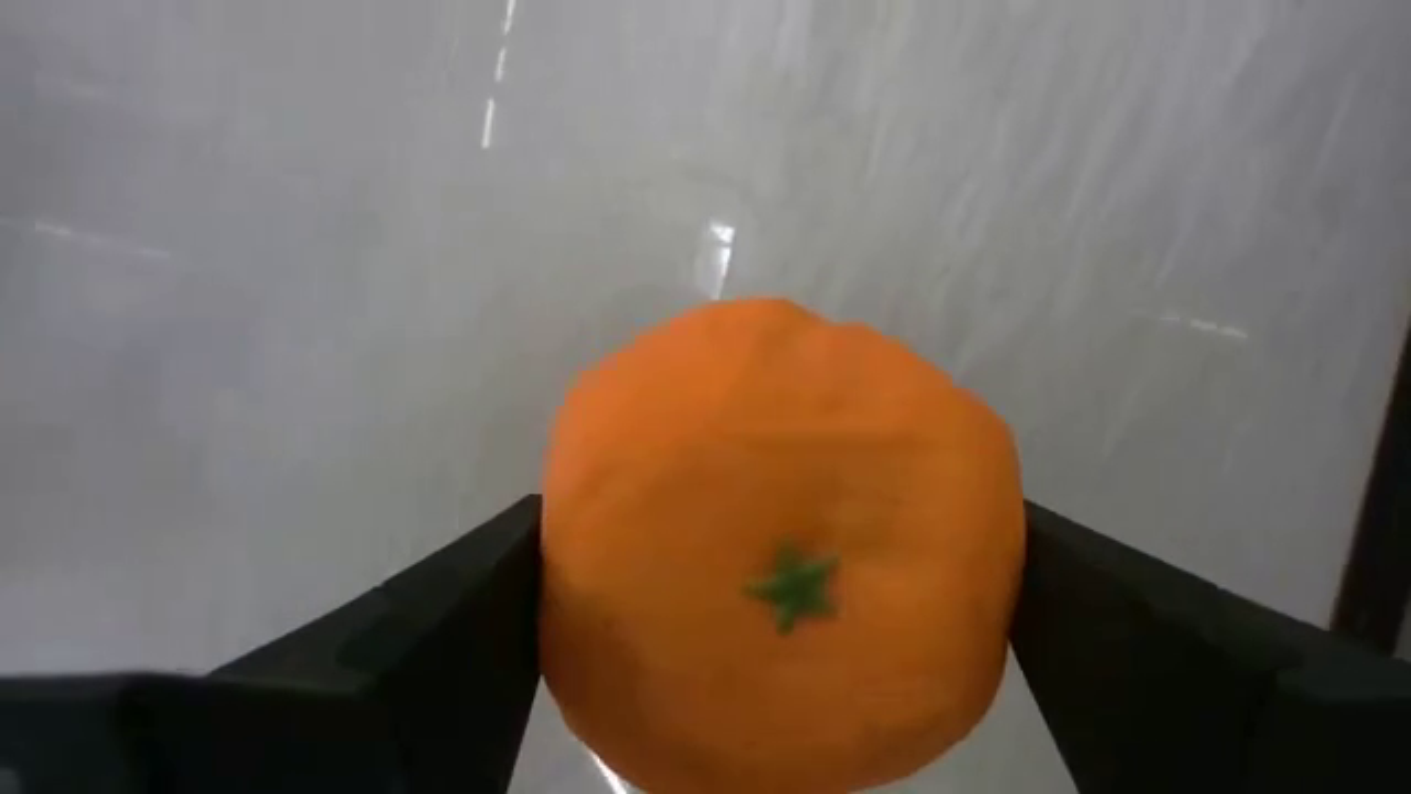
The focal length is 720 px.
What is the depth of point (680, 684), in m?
0.087
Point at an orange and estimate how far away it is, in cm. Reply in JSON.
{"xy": [783, 554], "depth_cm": 8.7}
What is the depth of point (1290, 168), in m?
0.174
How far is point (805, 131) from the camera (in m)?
0.159
